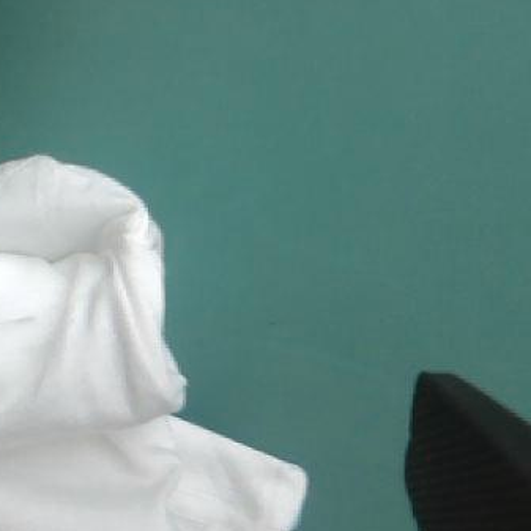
Q1. With a tolerance of 2 cm, is the gripper pointed at the T-shirt seen at 44,311? Reply YES or NO.
A1. NO

Q2. Compute the depth of the T-shirt seen at 44,311 in camera coordinates. Give it in centimeters.
A2. 21.1

